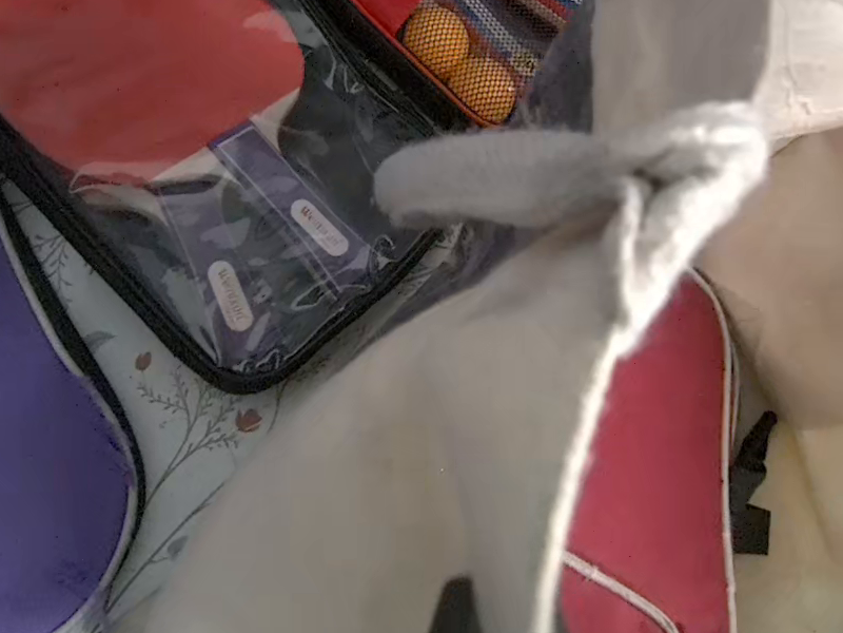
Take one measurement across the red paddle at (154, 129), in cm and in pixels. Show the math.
Actual size ≈ 13.5 cm
Edge pixels: (85, 194), (279, 14)
Apparent size = √((279 − 85)² + (194 − 14)²) = 265 px
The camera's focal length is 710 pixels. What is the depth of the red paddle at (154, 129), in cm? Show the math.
Depth = focal length × actual size / apparent size = 710 × 13.5 / 265 = 36.2 cm
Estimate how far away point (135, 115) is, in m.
0.350
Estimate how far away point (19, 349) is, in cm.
30.7
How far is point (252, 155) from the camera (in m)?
0.359
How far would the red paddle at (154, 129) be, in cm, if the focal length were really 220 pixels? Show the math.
Depth = focal length × actual size / apparent size = 220 × 13.5 / 265 = 11.2 cm
